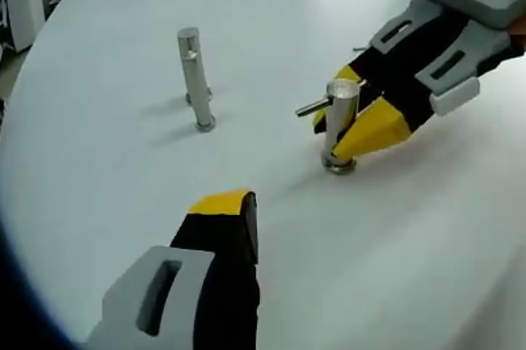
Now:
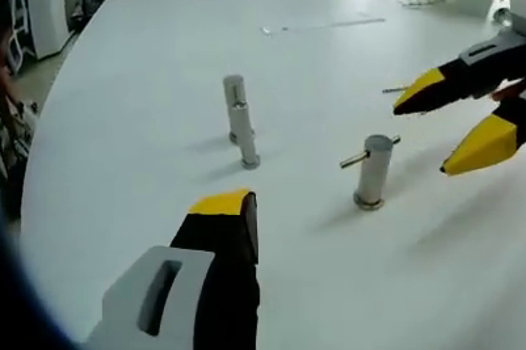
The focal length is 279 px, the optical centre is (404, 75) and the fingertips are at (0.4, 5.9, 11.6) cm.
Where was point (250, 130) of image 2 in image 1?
[205, 89]
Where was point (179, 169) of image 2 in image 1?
[133, 134]
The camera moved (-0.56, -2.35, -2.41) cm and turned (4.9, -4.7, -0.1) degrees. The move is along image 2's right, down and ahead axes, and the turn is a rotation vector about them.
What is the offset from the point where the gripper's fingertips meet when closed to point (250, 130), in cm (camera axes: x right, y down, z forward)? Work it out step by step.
Same point in image 1: (205, 89)
Lens distortion: too large to triangulate
Depth by eye ≈ 20.0 cm
Right of the camera ≈ -12.6 cm
Down from the camera ≈ 4.5 cm
Offset = (right, down, depth) - fingertips = (-12.6, 4.5, 20.0) - (0.4, 5.9, 11.6) = (-13.0, -1.4, 8.4) cm
If I closed now, would that point be between the fingertips? no
